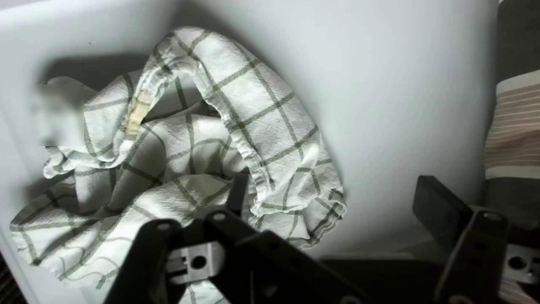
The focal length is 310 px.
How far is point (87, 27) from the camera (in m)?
0.25
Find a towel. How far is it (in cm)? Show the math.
Location: (154, 158)
Edge pixels: (45, 176), (313, 124)
Apparent span = sqrt((313 - 45)**2 + (176 - 124)**2) = 273 px
True span ~ 23.2 cm
Distance = focal length * true span / apparent span = 310 * 23.2 / 273 = 26.3 cm
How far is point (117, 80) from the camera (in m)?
0.24
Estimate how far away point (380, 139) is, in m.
0.33
